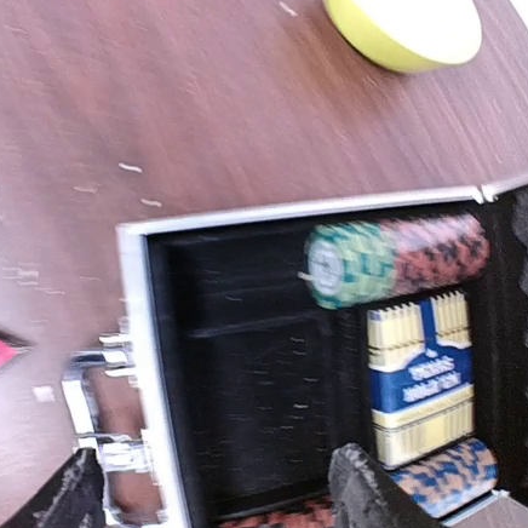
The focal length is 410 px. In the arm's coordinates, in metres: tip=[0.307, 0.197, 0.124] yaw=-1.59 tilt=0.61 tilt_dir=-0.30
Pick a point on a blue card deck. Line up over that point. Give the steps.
Blue card deck: at (420, 378)
Going straight down, the gripper lands at: (184, 407)
Gap right in the image ≈ 0.129 m
Gap up in the image ≈ 0.000 m
Image right, in the arm's axes = (cos(yaw), sin(yaw)) = (cos(-1.59), sin(-1.59)) = (-0.019, -1.000)
Image up, in the arm's axes = (-sin(yaw), cos(yaw)) = (1.000, -0.019)
Move = gap right × image right + gap up × image up = 0.129 × (-0.019, -1.000) + 0.000 × (1.000, -0.019) = (-0.002, -0.129) m
Goal = tip + move = (0.307, 0.197) + (-0.002, -0.129) = (0.305, 0.068) m
Length of the move = √((-0.002)² + (-0.129)²) = 0.129 m
Lined up before the move (within 0.02 m)? 0.129 ≥ 0.02, so no
